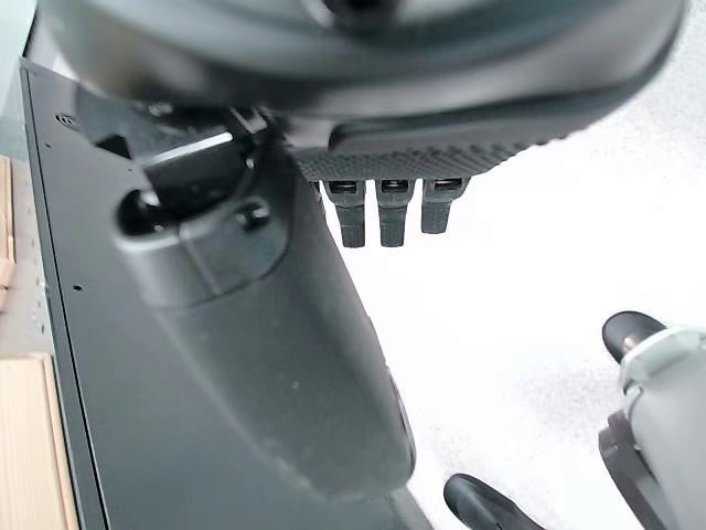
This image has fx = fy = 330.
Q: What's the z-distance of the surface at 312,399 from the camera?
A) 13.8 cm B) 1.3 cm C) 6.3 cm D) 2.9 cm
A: C)
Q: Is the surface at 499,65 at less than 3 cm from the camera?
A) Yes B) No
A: B)
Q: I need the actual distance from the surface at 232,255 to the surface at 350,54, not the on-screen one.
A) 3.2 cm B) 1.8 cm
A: A)
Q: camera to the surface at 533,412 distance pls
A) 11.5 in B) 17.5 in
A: B)
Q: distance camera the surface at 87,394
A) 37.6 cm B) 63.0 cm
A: A)
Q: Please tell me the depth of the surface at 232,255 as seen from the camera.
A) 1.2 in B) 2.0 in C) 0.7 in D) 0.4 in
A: B)
